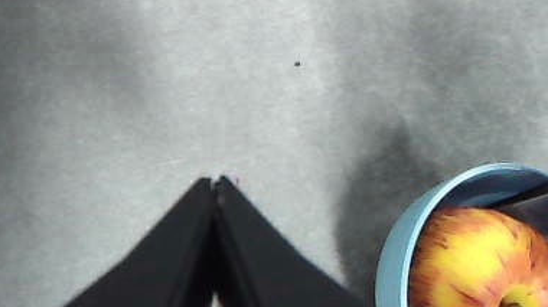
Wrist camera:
(1) Looking at the gripper, is the apple seen at (482, 267) off to its left or its right?
Solution: Right.
(2) How far is the apple seen at (482, 267) displaced vertically from the end effector's aim, in the end effector frame? No need to be exact.
Solution: Down by 10 cm.
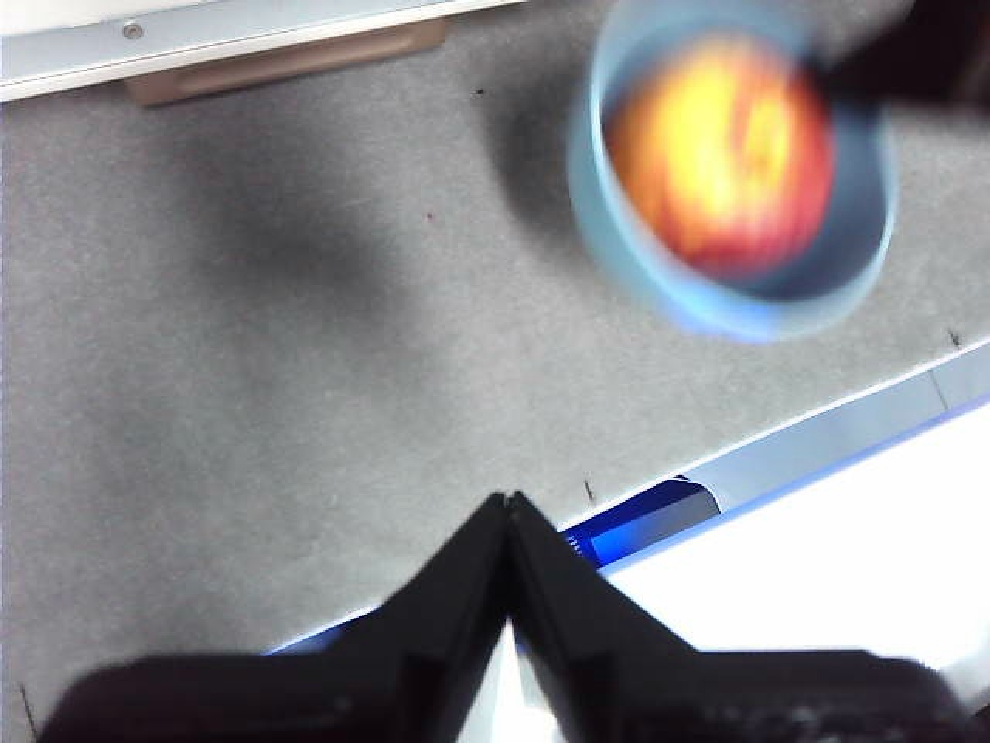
(3) Looking at the gripper, is the blue bowl seen at (815, 290) off to its left or its right?
Solution: Right.
(4) How far is the apple seen at (720, 146) displaced vertically from the end effector's aim, in the end effector frame? No need to be exact.
Solution: Up by 6 cm.
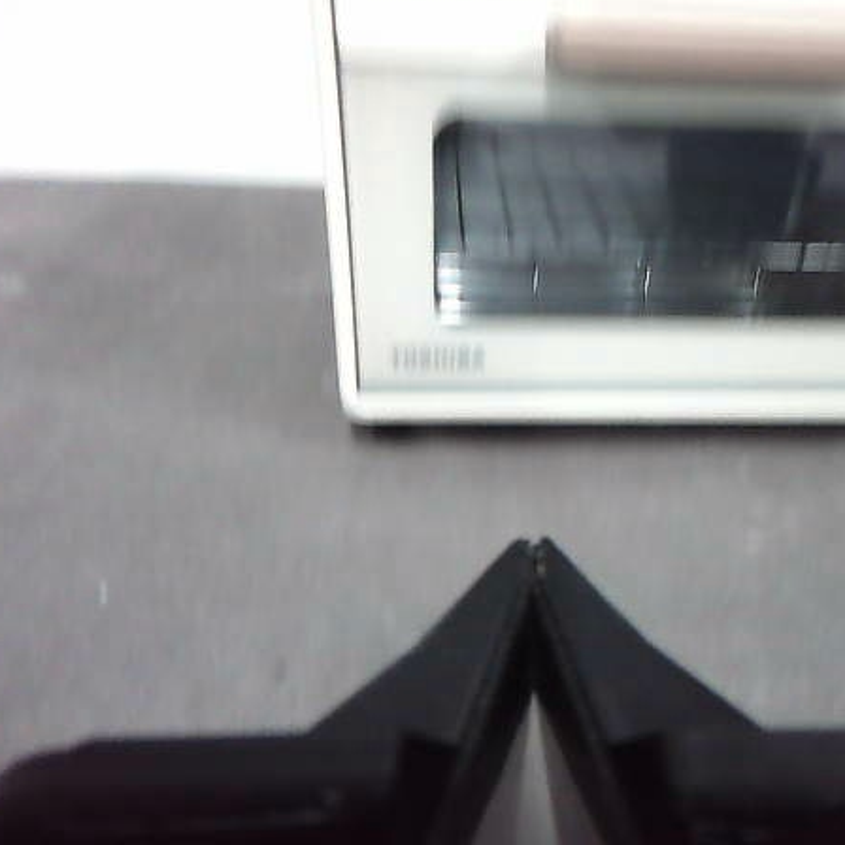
(5) Looking at the gripper, is the handle seen at (585, 44) off to its left or its right?
Solution: Right.
(6) How far is the handle seen at (585, 44) displaced vertically from the end effector's aim, in the end effector frame? No need to be exact.
Solution: Up by 8 cm.
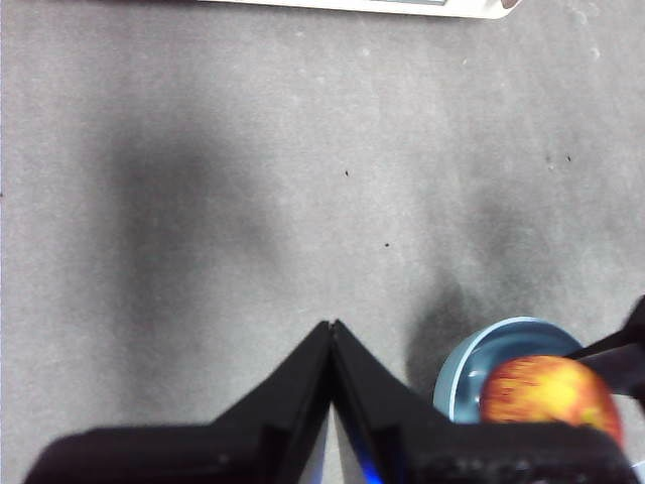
(7) Looking at the gripper, is the apple seen at (529, 388) off to its left or its right?
Solution: Right.
(8) How far is the apple seen at (529, 388) displaced vertically from the end effector's aim, in the end effector frame? No need to be exact.
Solution: Down by 8 cm.
